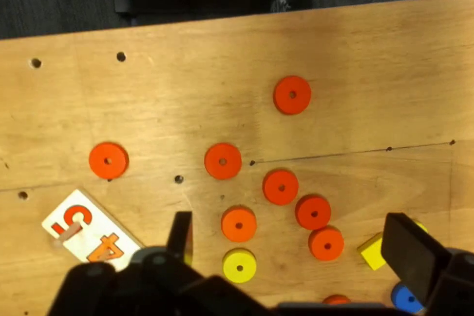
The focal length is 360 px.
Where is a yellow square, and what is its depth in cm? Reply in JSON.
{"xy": [371, 251], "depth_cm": 38.3}
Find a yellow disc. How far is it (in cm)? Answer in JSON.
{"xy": [240, 266], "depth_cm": 38.8}
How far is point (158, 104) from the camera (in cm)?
35.1
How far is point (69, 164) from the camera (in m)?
0.36
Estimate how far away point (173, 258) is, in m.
0.12
